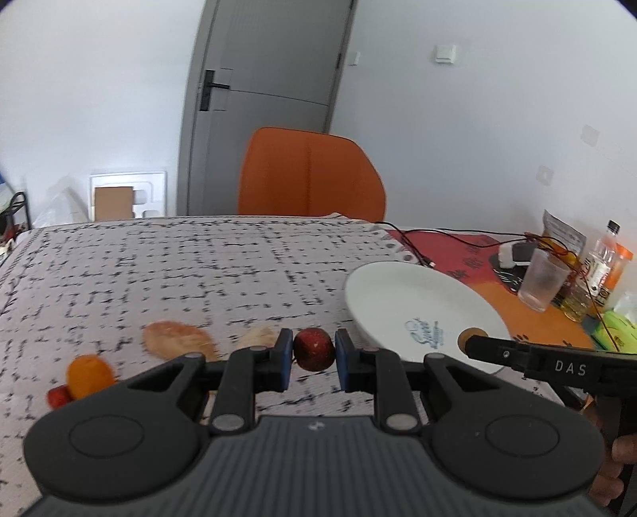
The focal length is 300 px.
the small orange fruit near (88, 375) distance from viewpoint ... 15.0 cm.
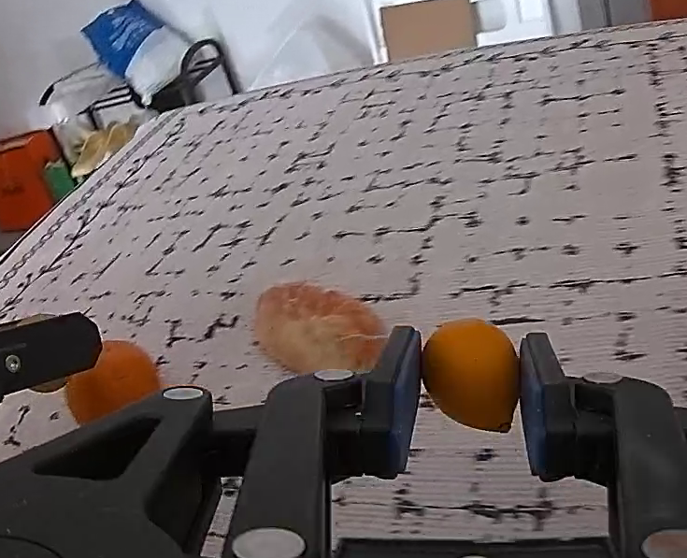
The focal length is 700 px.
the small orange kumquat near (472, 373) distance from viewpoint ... 12.2 cm.
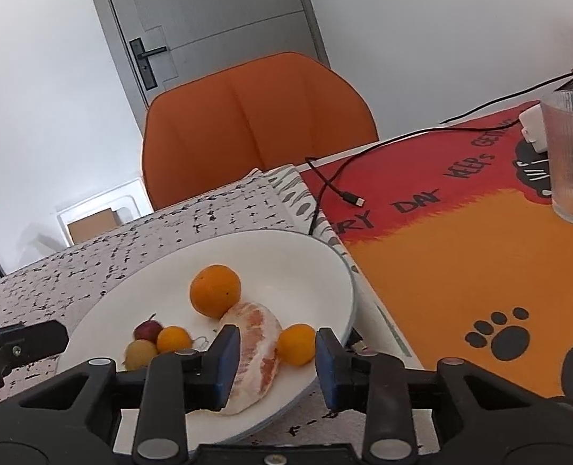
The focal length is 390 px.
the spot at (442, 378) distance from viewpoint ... 8.1 cm.
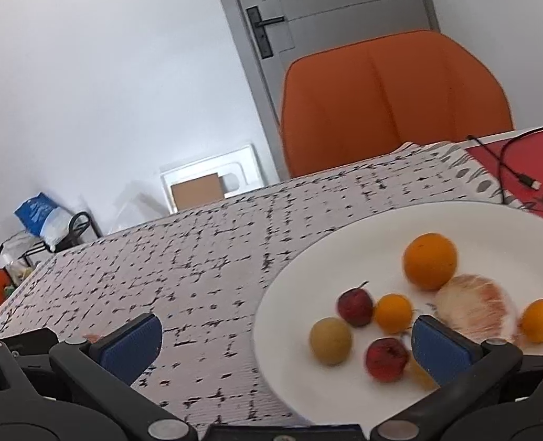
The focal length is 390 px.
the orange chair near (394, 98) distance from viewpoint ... 74.8 cm.
